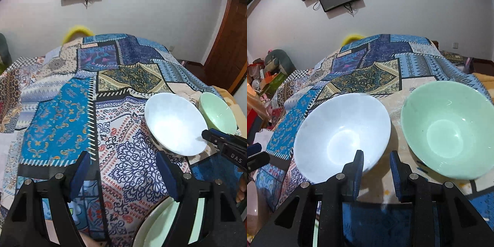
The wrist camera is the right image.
The distance between the lens and the round glossy white bowl at x=342, y=137 is 18.8 cm.
The camera sees point x=320, y=60 at a depth of 124.0 cm.
By my estimate, point x=356, y=102 is 18.1 cm from the camera.
The real-world distance between the round glossy white bowl at x=342, y=137 and the round pale mint-green bowl at x=451, y=129 is approximately 17.2 cm.
The direct distance between point x=320, y=60 and point x=405, y=217 works out to 161.0 cm.
The estimated depth of the round pale mint-green bowl at x=451, y=129 from the camera is 14.1 cm.
